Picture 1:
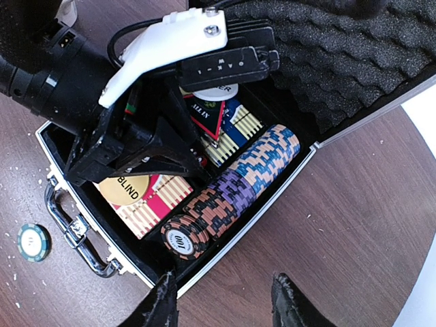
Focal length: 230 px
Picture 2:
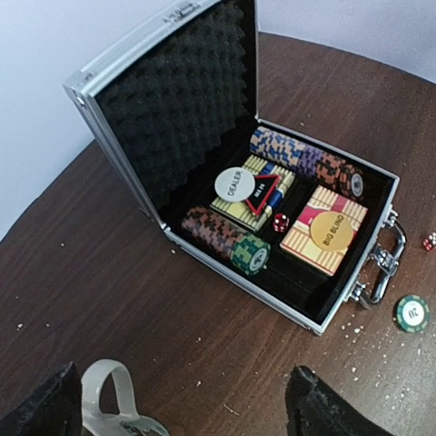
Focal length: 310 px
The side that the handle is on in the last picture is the right.
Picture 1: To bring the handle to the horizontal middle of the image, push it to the right.
